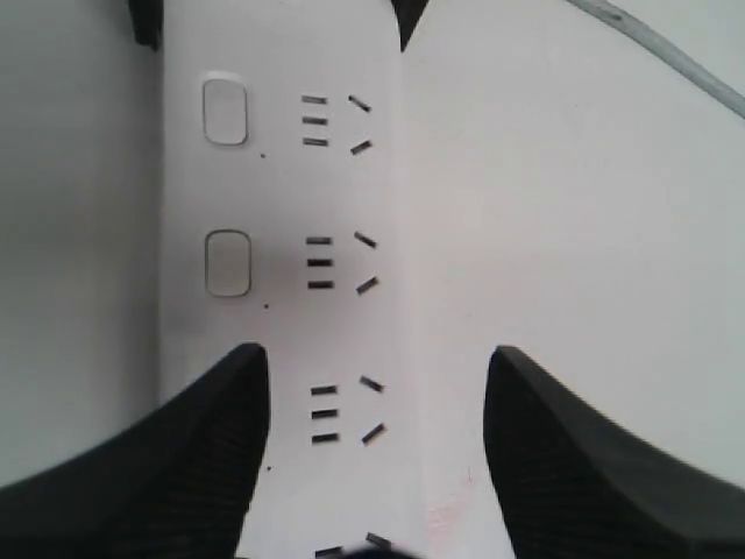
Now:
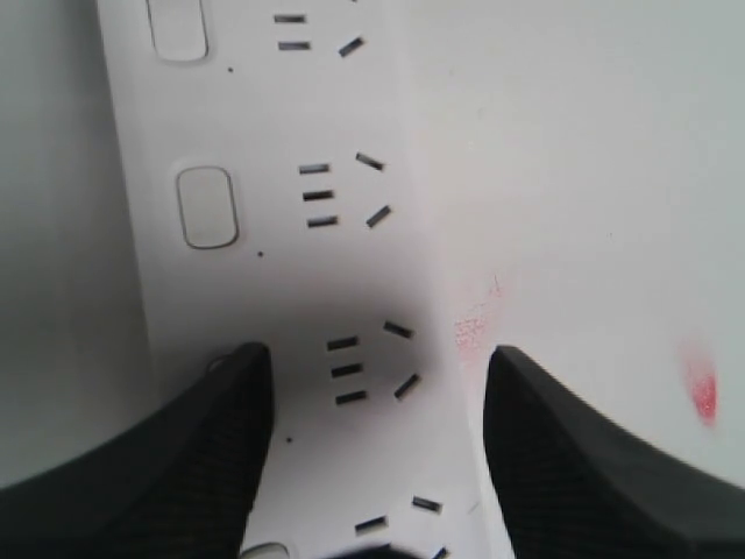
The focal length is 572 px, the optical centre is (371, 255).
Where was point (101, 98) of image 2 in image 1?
[147, 298]
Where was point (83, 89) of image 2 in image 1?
[132, 289]
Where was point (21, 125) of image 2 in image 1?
[75, 319]
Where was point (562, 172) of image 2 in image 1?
hidden
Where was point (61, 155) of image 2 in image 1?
[105, 347]
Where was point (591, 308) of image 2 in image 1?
hidden
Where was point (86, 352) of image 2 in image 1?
hidden
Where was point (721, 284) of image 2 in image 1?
hidden
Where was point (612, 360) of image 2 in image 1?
hidden
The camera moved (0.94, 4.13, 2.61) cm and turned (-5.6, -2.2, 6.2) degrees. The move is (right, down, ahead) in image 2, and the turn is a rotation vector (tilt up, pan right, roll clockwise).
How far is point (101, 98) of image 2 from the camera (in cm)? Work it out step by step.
Same point in image 1: (147, 298)
Lens distortion: small
Without the rotation = (147, 298) rotated by (5.6, 2.2, -6.2) degrees = (176, 264)
Shift in y = 264 - 98 = 166 px
Pixels from centre = 264 - 255 = 9 px
Depth = (focal length * move down - pixels from centre * move ahead) / shift = (572 * 4.13 - 9 * 2.61) / 166 = (2362.36 - 23.49) / 166 = 2338.87 / 166 = 14.1 cm
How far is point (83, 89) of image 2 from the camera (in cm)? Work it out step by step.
Same point in image 1: (132, 289)
Lens distortion: small
Without the rotation = (132, 289) rotated by (5.6, 2.2, -6.2) degrees = (160, 257)
Shift in y = 257 - 89 = 168 px
Pixels from centre = 257 - 255 = 2 px
Depth = (focal length * move down - pixels from centre * move ahead) / shift = (572 * 4.13 - 2 * 2.61) / 168 = (2362.36 - 5.22) / 168 = 2357.14 / 168 = 14.0 cm
